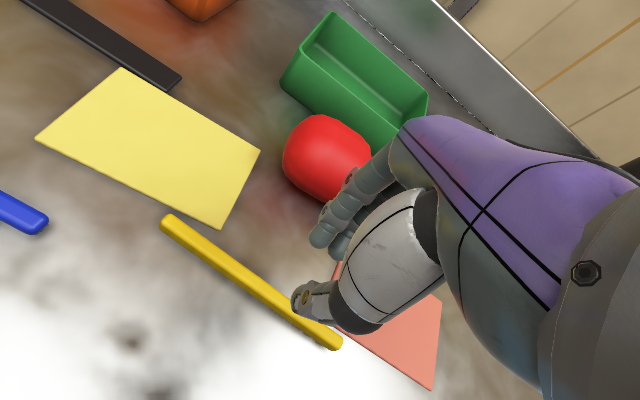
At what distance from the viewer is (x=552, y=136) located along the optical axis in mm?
571

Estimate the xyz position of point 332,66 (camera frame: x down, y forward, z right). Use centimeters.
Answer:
(-17.0, 41.0, 1.6)

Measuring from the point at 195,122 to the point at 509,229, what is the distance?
9.86 inches

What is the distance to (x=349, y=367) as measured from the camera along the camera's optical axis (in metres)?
0.24

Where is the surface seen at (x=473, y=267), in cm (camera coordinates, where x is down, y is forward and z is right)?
(1.4, 6.5, 3.1)

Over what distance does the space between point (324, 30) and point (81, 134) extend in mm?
297

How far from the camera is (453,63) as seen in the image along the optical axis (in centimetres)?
53.5

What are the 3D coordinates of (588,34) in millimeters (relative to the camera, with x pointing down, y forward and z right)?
(-412, 800, 669)

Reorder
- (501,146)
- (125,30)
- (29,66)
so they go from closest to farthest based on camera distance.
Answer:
1. (501,146)
2. (29,66)
3. (125,30)

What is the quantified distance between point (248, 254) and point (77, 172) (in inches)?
4.72

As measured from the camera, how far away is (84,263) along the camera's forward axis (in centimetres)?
18.1

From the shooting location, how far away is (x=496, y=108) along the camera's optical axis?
22.28 inches

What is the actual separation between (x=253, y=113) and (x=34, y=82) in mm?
155

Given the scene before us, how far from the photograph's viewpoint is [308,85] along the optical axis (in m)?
0.32

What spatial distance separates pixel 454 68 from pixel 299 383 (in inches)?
20.91

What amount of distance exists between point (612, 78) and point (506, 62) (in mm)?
265

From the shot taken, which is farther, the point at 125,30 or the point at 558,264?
the point at 125,30

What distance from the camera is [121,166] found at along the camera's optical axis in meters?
0.21

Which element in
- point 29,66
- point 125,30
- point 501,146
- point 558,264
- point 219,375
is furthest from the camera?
point 125,30

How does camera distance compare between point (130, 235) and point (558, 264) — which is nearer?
point (558, 264)

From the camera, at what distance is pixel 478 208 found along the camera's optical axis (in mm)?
68

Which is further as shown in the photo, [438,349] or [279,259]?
[438,349]

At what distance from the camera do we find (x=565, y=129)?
1.824 ft
